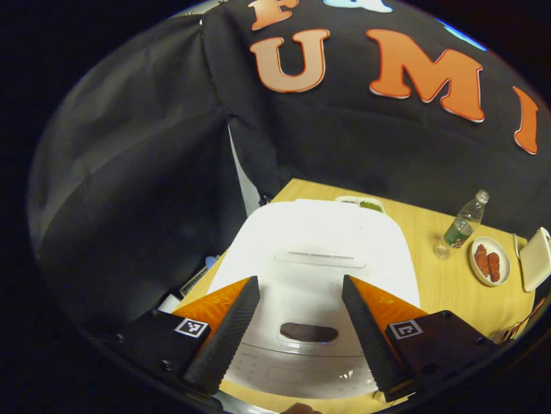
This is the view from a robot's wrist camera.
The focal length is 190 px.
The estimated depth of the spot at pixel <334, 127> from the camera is 51 cm.
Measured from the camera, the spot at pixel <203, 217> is 91 cm away.
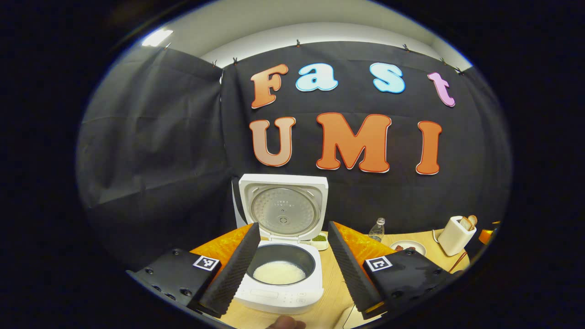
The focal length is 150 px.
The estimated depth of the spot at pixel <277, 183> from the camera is 36 cm.
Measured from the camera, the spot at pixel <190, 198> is 69 cm away.
